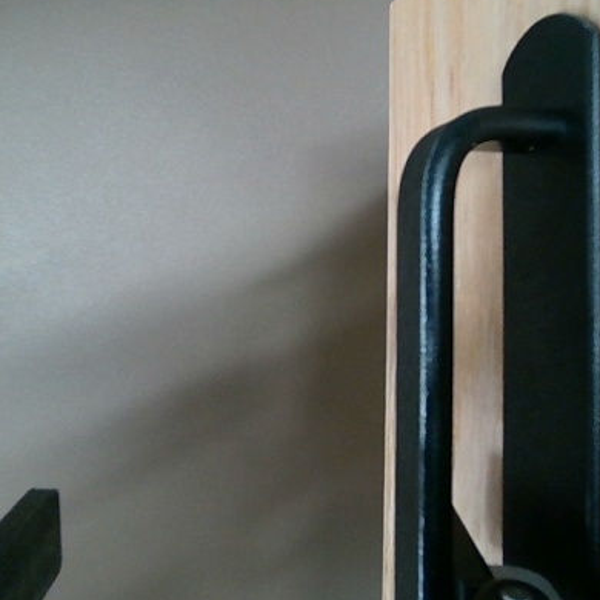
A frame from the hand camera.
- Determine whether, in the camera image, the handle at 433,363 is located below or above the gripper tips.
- The handle at 433,363 appears above the gripper tips in the camera image.
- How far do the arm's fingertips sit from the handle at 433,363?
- Estimated at 7.9 cm.
